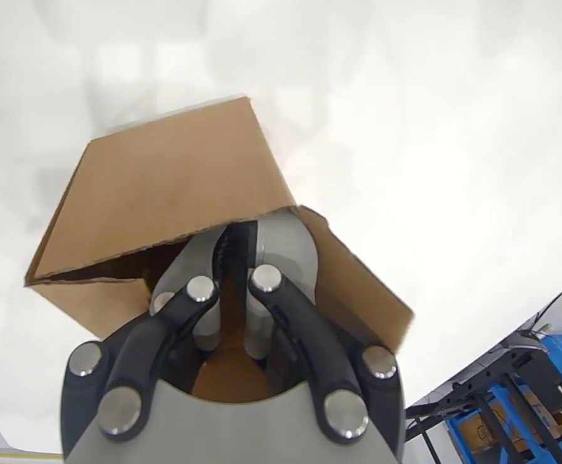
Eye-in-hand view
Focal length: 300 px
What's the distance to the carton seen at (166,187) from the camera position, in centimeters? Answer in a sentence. From the viewpoint of this photo, the carton seen at (166,187) is 9.8 centimeters away.
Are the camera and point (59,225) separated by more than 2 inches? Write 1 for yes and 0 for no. 1
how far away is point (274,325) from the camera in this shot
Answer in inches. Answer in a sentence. The camera is separated from point (274,325) by 3.2 inches.
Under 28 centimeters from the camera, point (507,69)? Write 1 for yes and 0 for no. 1
